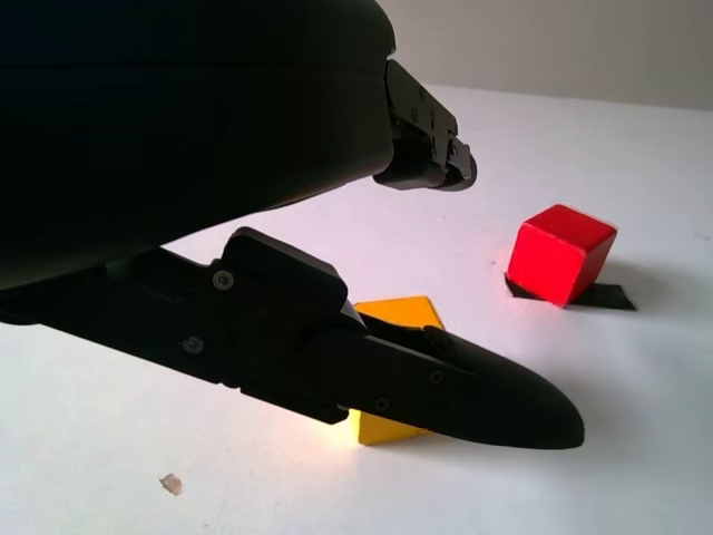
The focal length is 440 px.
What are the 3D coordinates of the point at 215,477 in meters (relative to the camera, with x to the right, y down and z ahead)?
(-0.062, 0.094, 0.191)

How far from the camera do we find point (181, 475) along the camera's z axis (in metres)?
0.192

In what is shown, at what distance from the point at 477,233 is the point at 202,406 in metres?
0.246

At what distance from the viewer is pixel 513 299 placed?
29.5 cm

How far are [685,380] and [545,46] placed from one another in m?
0.561

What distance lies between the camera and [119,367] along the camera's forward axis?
9.38 inches

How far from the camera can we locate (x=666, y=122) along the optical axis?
0.588 m

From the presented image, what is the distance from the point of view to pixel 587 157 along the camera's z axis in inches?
19.32

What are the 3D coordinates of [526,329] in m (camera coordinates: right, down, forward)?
(0.107, 0.041, 0.272)

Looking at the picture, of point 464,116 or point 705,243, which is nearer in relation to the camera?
point 705,243

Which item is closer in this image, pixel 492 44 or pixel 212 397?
pixel 212 397

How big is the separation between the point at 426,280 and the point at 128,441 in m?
0.202

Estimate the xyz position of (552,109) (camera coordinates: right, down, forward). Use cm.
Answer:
(28.1, -22.0, 61.9)

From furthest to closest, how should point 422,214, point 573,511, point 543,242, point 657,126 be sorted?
1. point 657,126
2. point 422,214
3. point 543,242
4. point 573,511

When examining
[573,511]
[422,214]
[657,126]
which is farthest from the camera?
[657,126]

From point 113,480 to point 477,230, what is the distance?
0.298 meters

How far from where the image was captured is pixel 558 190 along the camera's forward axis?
0.427 metres

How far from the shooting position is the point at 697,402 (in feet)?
0.761

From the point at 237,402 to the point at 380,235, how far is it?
0.592ft

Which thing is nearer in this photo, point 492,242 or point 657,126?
point 492,242

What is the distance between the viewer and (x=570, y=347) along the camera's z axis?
261 millimetres

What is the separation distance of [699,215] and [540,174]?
14.2cm

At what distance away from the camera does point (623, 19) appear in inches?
23.40
